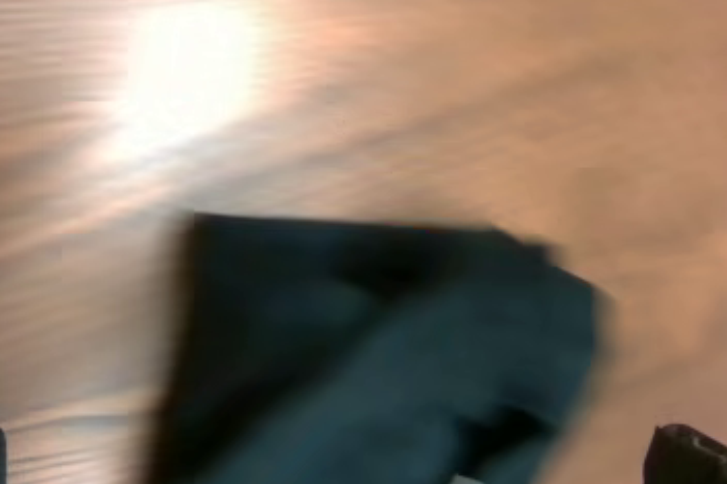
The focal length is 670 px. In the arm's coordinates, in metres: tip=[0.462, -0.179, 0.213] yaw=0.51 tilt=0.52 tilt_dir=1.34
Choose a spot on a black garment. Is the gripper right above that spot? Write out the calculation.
Black garment: at (389, 342)
Where the gripper would land: (148, 247)
Gap right in the image ≈ 0.106 m
Gap up in the image ≈ -0.044 m
Image right, in the arm's axes = (cos(yaw), sin(yaw)) = (cos(0.51), sin(0.51)) = (0.873, 0.488)
Image up, in the arm's axes = (-sin(yaw), cos(yaw)) = (-0.488, 0.873)
Move = gap right × image right + gap up × image up = 0.106 × (0.873, 0.488) + (-0.044) × (-0.488, 0.873) = (0.114, 0.013) m
Goal = tip + move = (0.462, -0.179) + (0.114, 0.013) = (0.576, -0.166) m
Distance to move = √(0.114² + 0.013²) = 0.115 m
Lined up (within 0.02 m)? 0.115 ≥ 0.02, so no
